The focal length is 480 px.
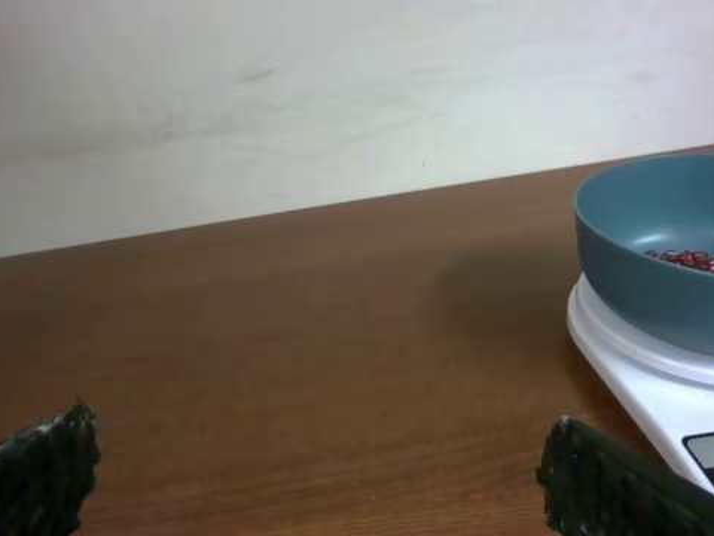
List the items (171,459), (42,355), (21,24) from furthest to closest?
1. (21,24)
2. (42,355)
3. (171,459)

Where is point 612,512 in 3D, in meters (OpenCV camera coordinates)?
(0.042, 0.041, 0.082)

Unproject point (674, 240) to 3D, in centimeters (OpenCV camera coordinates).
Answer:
(23.0, -2.0, 36.3)

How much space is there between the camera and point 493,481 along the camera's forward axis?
0.27 m

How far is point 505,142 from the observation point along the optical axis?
604 mm

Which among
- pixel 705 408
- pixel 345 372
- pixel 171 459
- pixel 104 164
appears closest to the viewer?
pixel 705 408

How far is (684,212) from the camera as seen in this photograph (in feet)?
1.18

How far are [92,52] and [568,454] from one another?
58.5cm

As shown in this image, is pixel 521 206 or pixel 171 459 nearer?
pixel 171 459

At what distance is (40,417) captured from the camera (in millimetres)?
344

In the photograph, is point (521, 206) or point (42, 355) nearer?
point (42, 355)

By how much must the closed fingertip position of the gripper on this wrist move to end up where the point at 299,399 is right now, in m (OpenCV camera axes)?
(-0.033, 0.057, 0.238)

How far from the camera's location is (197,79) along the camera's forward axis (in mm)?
527

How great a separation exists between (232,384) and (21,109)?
424 millimetres

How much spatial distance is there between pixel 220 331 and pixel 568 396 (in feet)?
0.89

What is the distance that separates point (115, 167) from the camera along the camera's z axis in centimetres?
56.4

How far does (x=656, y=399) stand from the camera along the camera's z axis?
0.899ft

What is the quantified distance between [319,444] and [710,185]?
323mm

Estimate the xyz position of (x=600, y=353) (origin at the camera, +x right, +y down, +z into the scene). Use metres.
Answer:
(0.152, 0.054, 0.311)

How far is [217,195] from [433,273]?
29.9cm

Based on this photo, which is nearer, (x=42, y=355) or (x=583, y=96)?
(x=42, y=355)

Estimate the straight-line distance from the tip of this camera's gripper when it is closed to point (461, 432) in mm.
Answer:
223

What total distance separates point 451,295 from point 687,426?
0.19 metres

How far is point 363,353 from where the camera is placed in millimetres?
367

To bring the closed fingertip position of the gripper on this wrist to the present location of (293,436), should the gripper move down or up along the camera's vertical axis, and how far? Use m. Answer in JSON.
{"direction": "down", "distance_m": 0.074}

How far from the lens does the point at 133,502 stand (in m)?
0.28

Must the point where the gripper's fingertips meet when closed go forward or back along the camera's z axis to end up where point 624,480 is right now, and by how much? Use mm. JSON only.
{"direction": "back", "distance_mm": 18}
